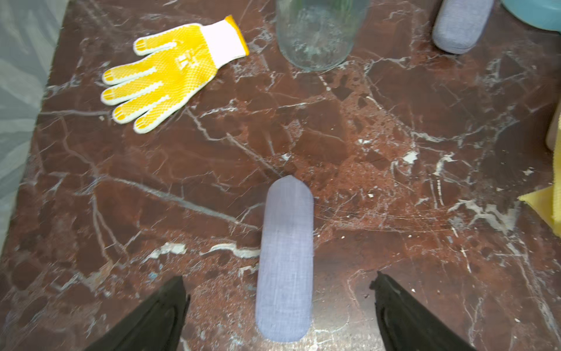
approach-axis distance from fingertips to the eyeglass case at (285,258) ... 8.9 cm
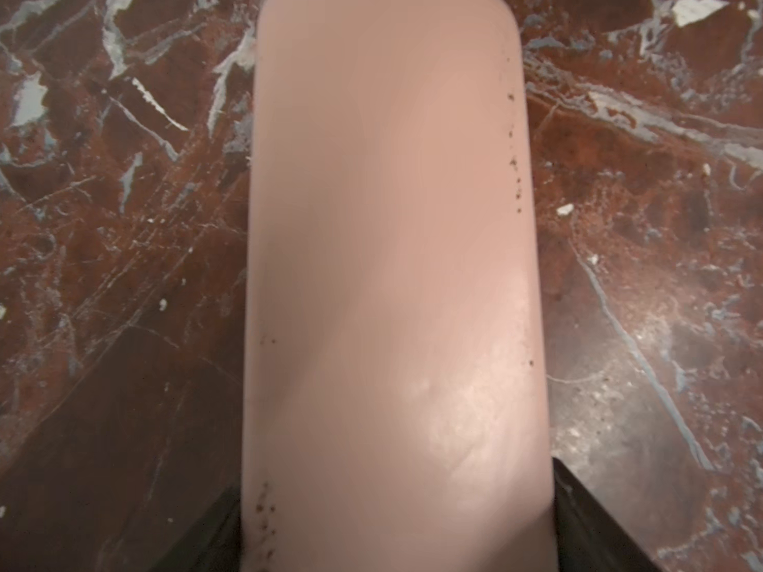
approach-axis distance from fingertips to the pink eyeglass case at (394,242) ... 1.5 cm
